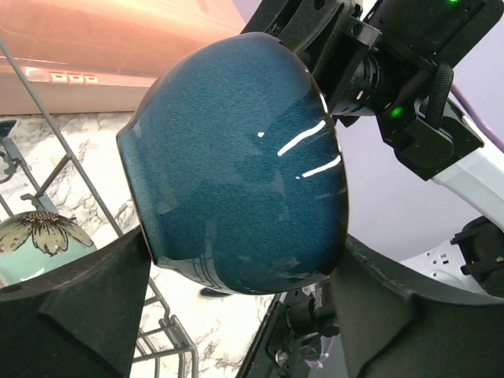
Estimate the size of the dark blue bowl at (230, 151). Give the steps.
True size: about 9.4 cm
Edges: (200, 50), (272, 292)
Apparent size = sqrt((272 - 200)^2 + (292 - 50)^2) = 252 px
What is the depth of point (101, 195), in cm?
44.7
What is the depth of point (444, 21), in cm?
21.1
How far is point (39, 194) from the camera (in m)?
0.307
